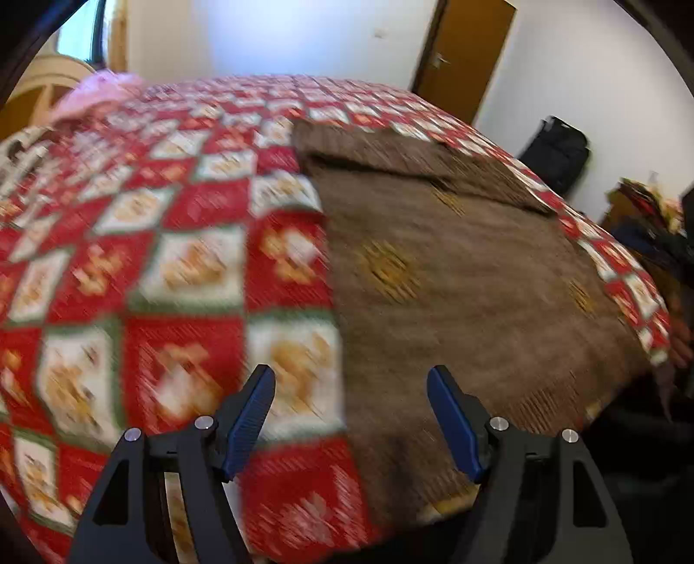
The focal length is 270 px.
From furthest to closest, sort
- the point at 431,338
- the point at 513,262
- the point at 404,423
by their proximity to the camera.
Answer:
the point at 513,262
the point at 431,338
the point at 404,423

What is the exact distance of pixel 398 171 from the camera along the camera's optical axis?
31.2cm

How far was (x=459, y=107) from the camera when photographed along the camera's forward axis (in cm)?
205.2

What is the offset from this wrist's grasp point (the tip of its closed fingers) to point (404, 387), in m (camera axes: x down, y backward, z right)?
(0.020, -0.025, 0.034)

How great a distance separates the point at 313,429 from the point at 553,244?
402mm

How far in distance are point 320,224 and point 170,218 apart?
0.459 ft

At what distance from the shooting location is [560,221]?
0.354m

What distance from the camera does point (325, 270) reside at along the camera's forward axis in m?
0.196

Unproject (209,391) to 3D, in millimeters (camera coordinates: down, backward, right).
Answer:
(50, -124, -76)

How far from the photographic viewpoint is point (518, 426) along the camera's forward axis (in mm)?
143

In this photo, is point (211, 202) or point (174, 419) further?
point (211, 202)

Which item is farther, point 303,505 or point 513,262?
point 513,262

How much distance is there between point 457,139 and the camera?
1.853 feet

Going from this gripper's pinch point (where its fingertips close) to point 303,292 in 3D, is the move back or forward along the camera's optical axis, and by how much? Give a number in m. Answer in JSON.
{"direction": "forward", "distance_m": 0.050}

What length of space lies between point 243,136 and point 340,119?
0.694 feet

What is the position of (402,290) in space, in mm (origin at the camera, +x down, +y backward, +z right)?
(-7, -201, 41)

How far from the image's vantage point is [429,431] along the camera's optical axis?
139mm

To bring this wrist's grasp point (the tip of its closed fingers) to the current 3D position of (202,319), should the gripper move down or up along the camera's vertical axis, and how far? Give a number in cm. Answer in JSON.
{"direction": "up", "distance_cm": 2.2}

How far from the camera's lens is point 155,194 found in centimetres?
21.4

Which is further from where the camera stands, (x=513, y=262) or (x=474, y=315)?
(x=513, y=262)

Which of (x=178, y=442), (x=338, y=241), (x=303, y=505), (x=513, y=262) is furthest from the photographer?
(x=513, y=262)

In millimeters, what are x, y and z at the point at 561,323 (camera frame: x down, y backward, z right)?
(26, -216, 224)

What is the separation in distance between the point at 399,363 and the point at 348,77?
2.496 meters

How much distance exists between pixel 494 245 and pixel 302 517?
306 millimetres

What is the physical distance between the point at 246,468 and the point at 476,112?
323.8cm

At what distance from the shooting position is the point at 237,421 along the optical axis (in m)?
0.074

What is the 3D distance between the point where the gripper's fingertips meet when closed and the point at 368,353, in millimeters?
38
